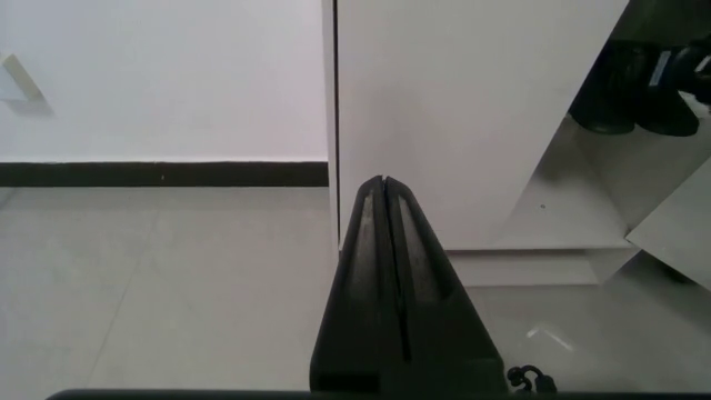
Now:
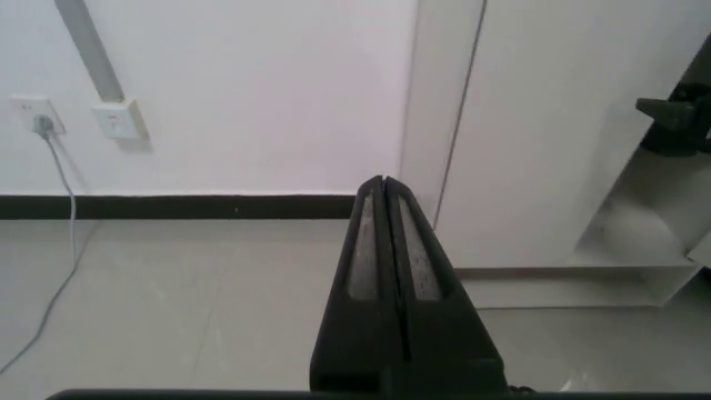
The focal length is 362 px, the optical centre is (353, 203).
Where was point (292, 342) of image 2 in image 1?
[200, 321]
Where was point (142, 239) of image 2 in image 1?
[57, 209]
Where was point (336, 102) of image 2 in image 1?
[243, 59]
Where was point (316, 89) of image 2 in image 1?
[217, 44]
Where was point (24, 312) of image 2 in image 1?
out of view
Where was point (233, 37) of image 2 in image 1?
out of view
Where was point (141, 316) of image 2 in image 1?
[46, 292]
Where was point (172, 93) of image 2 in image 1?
[54, 49]
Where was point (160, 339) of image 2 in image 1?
[63, 317]
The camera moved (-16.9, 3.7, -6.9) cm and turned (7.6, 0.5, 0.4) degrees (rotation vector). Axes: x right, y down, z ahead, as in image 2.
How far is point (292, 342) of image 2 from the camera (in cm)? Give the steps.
Match in image 1: (200, 321)
Lens distortion: small
Without the rotation = (200, 321) rotated by (-7.6, -0.5, -0.4) degrees = (189, 379)
Disparity in x = 189 − 292 = -103 px
Pixels from centre = 189 − 353 = -164 px
Depth = (focal length × move right − pixels from centre × move ahead) ÷ disparity = (362 × (-16.9) − (-164) × (-6.9)) ÷ (-103) = (-6117.8 − 1131.6) ÷ (-103) = -7249.4 ÷ (-103) = 70.4 cm
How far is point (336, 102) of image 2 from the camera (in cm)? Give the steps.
Match in image 1: (243, 59)
Lens distortion: small
Without the rotation = (243, 59) rotated by (-7.6, -0.5, -0.4) degrees = (243, 113)
Disparity in x = 243 − 336 = -93 px
Pixels from centre = 243 − 353 = -110 px
Depth = (focal length × move right − pixels from centre × move ahead) ÷ disparity = (362 × (-16.9) − (-110) × (-6.9)) ÷ (-93) = (-6117.8 − 759) ÷ (-93) = -6876.8 ÷ (-93) = 73.9 cm
